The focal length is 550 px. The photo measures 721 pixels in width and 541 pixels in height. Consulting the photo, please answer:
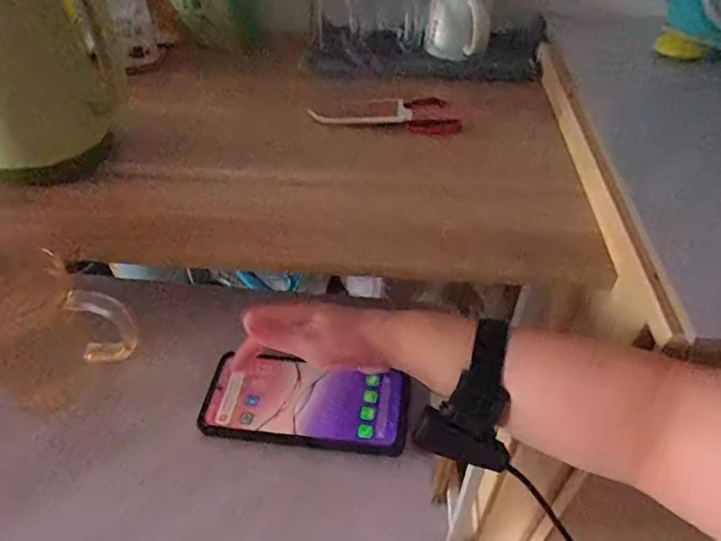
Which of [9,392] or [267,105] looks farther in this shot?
[267,105]

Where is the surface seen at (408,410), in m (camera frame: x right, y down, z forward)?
(0.038, 0.110, 0.430)

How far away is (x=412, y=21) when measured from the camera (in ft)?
2.385

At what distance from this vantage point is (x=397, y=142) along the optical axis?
2.042ft

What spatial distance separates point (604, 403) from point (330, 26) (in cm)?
59.8

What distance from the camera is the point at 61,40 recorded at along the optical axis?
0.482 metres

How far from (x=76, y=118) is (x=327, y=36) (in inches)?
14.56

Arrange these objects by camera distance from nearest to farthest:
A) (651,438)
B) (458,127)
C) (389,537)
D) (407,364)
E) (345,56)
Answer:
(651,438) → (407,364) → (458,127) → (345,56) → (389,537)

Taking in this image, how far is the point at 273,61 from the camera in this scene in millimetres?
784

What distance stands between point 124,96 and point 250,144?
358 millimetres

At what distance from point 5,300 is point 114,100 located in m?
0.204

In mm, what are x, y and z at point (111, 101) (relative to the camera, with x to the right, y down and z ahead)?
(-232, -158, 513)

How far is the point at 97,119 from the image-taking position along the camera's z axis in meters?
0.520

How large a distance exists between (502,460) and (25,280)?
1.344 ft

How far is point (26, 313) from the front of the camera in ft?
1.477

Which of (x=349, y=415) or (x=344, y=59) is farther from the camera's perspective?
(x=344, y=59)

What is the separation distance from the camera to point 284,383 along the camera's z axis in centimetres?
45.8

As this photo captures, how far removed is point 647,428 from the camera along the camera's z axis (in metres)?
0.331

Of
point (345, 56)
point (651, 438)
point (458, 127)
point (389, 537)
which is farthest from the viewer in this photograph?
point (389, 537)

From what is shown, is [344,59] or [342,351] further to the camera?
[344,59]

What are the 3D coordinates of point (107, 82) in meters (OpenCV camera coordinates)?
(-0.232, -0.172, 0.504)

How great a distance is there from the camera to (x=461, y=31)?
774mm
